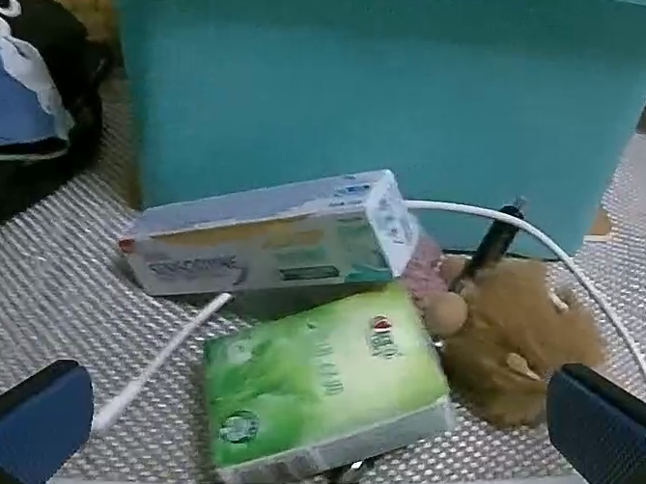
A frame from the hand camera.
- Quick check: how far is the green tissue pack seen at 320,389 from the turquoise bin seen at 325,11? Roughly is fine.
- It comes to 13 centimetres.
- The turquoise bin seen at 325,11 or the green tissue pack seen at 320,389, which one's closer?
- Going with the green tissue pack.
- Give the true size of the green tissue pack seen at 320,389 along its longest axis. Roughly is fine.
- 7 centimetres or so.
